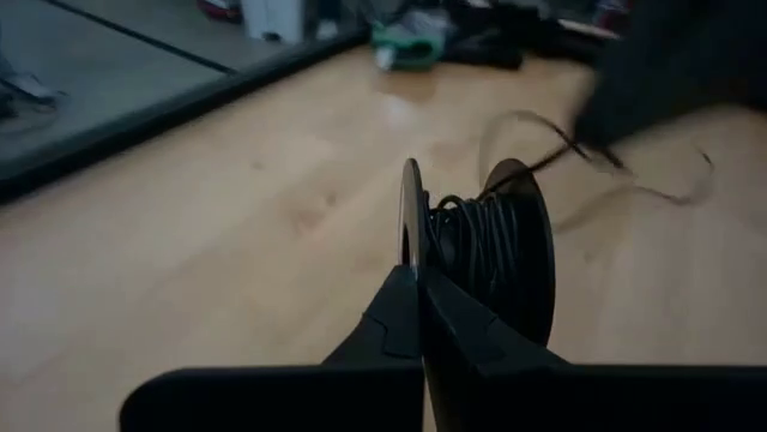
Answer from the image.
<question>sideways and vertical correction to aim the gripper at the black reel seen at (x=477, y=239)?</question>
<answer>22 millimetres right, then 2 millimetres up</answer>
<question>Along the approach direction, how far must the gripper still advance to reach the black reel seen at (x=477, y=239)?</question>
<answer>29 millimetres</answer>
